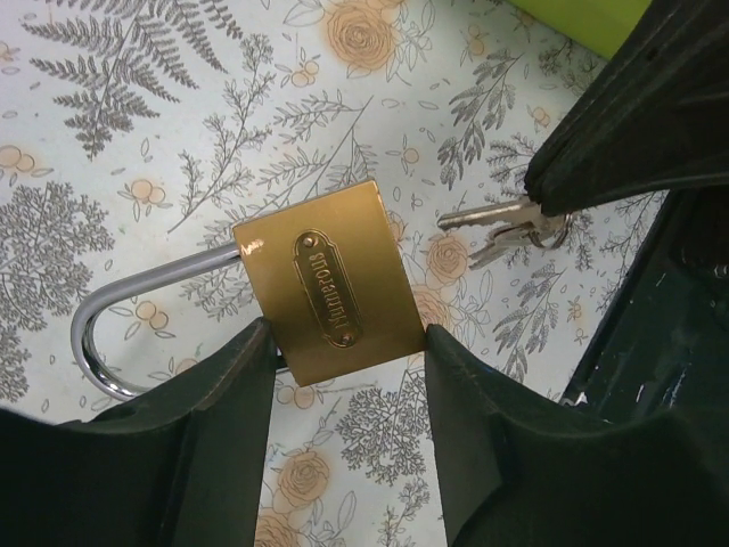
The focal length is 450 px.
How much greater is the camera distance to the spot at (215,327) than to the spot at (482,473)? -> 14.8 cm
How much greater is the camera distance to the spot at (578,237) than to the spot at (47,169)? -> 8.2 cm
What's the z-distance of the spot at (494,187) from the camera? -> 28.0 cm
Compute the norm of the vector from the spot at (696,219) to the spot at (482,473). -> 33.9 cm
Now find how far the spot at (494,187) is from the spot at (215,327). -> 18.6 cm
